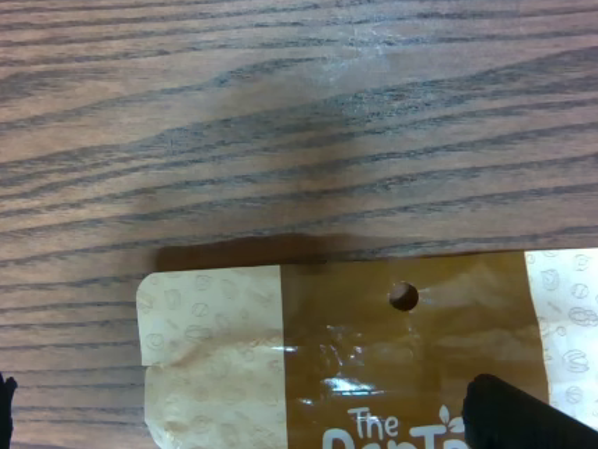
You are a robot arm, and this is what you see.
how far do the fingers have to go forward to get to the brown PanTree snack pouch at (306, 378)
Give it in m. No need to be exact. about 0.02 m
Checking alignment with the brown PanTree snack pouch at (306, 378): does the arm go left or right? right
